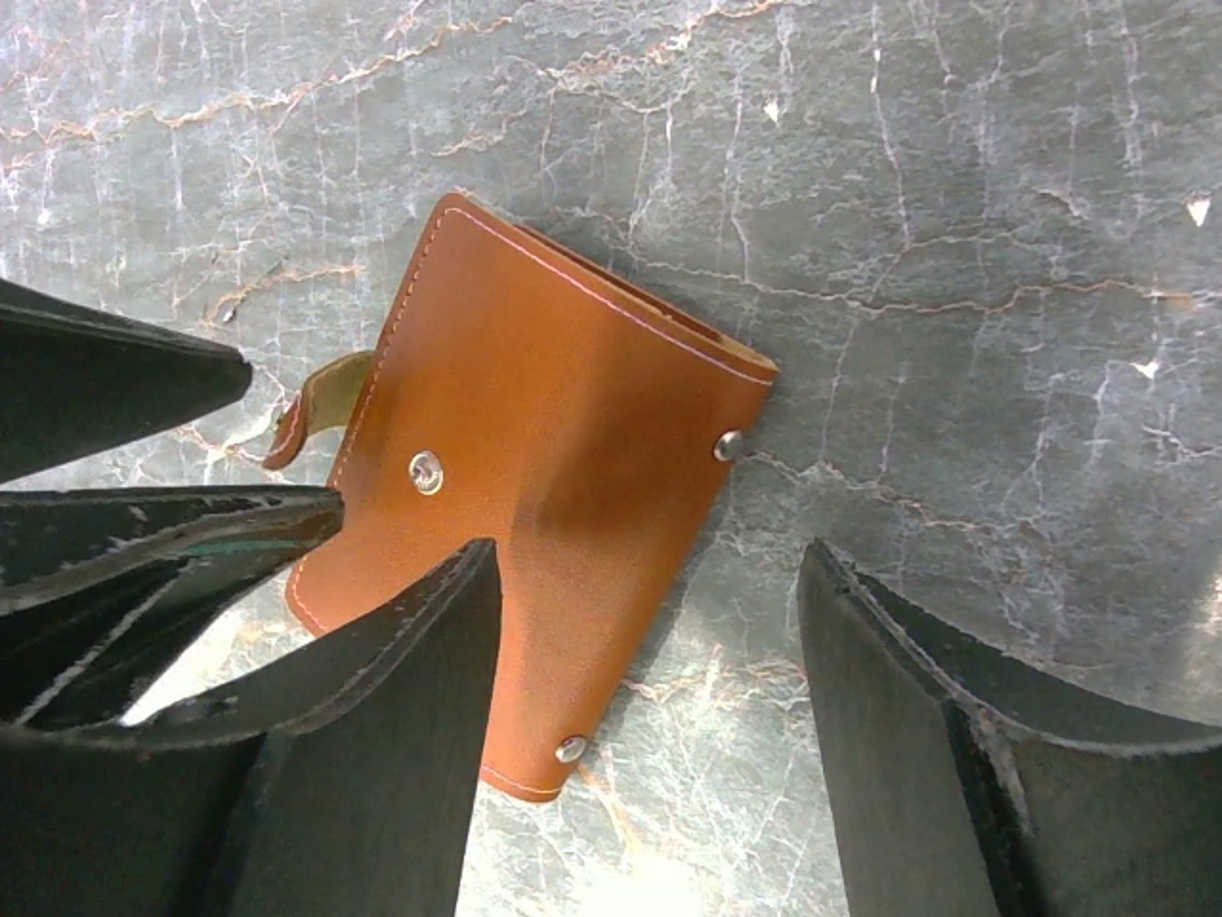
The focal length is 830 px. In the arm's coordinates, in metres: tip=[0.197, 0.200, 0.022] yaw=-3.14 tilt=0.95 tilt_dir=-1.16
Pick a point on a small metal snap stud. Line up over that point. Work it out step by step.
Small metal snap stud: pixel (422, 467)
Where the gripper would land: (664, 550)
Error right in the image ≈ -0.051 m
Error up in the image ≈ 0.015 m
Image right, in the arm's axes = (cos(yaw), sin(yaw)) = (cos(-3.14), sin(-3.14)) = (-1.000, -0.002)
Image up, in the arm's axes = (-sin(yaw), cos(yaw)) = (0.002, -1.000)
Move = error right × image right + error up × image up = -0.051 × (-1.000, -0.002) + 0.015 × (0.002, -1.000) = (0.051, -0.015) m
Goal = tip + move = (0.197, 0.200) + (0.051, -0.015) = (0.248, 0.185) m
Length of the move = √(0.051² + (-0.015)²) = 0.053 m
Lined up already (within 0.02 m)? 0.053 ≥ 0.02, so no
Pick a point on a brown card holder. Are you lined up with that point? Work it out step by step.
Brown card holder: pixel (558, 405)
Where the gripper would land: (664, 550)
Error right in the image ≈ -0.018 m
Error up in the image ≈ 0.027 m
Image right, in the arm's axes = (cos(yaw), sin(yaw)) = (cos(-3.14), sin(-3.14)) = (-1.000, -0.002)
Image up, in the arm's axes = (-sin(yaw), cos(yaw)) = (0.002, -1.000)
Move = error right × image right + error up × image up = -0.018 × (-1.000, -0.002) + 0.027 × (0.002, -1.000) = (0.018, -0.027) m
Goal = tip + move = (0.197, 0.200) + (0.018, -0.027) = (0.215, 0.173) m
Length of the move = √(0.018² + (-0.027)²) = 0.032 m
Lined up (within 0.02 m)? 0.032 ≥ 0.02, so no
